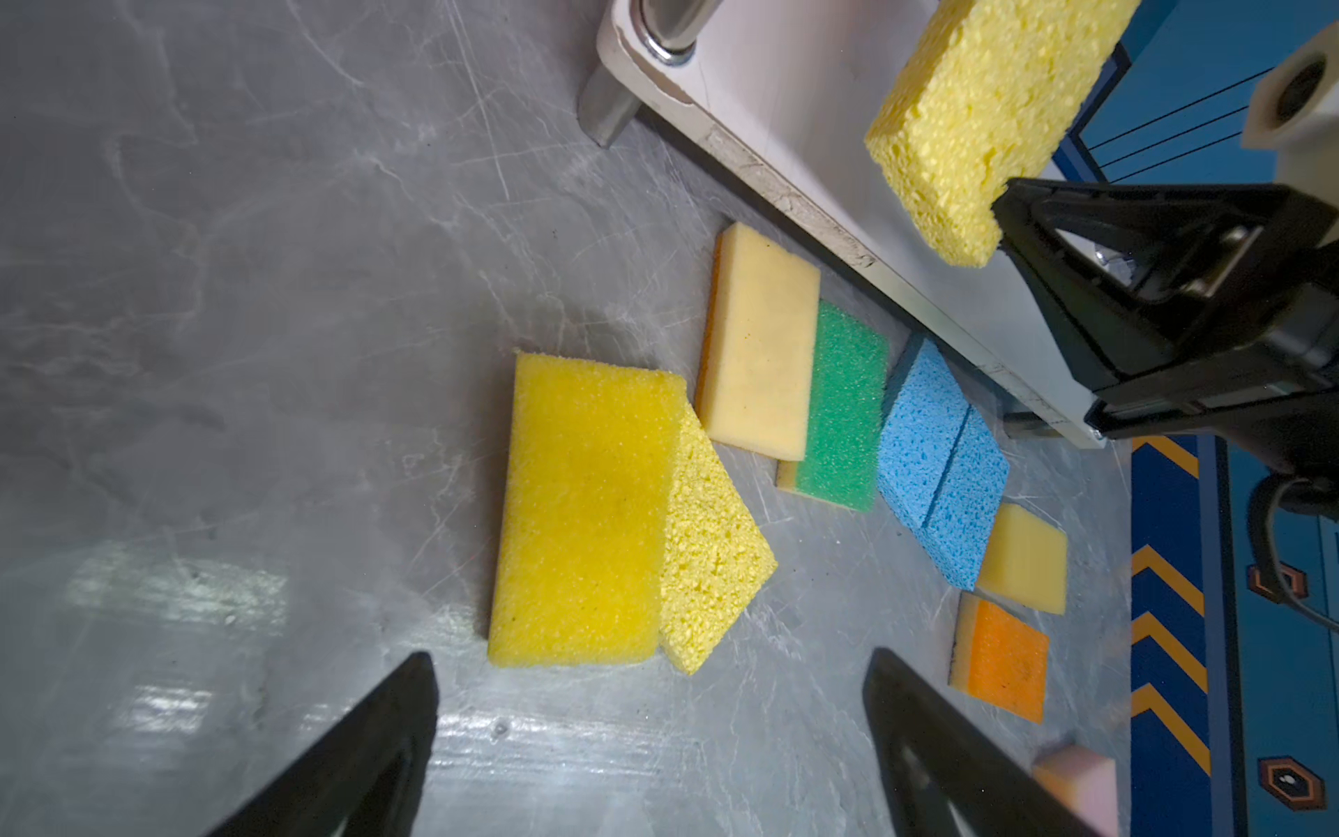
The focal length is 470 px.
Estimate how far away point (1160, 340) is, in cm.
15.5
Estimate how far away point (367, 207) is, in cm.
18.8
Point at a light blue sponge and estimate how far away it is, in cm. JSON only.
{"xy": [955, 536], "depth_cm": 36.5}
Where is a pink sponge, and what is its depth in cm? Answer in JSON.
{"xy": [1076, 774], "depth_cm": 42.4}
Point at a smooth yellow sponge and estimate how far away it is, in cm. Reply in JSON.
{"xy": [597, 416], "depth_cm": 18.9}
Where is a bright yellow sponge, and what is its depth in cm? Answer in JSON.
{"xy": [1001, 71], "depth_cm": 16.1}
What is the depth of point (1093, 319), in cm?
17.1
